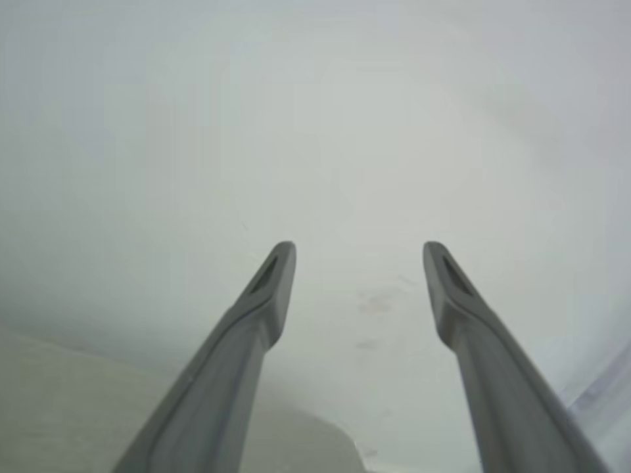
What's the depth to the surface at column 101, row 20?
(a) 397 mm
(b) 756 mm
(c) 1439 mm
a
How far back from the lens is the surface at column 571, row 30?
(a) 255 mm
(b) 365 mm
b
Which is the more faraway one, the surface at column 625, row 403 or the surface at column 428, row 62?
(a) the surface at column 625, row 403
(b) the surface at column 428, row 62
a
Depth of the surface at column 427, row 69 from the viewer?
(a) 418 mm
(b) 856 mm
a
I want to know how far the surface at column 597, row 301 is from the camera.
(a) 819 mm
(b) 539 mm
b
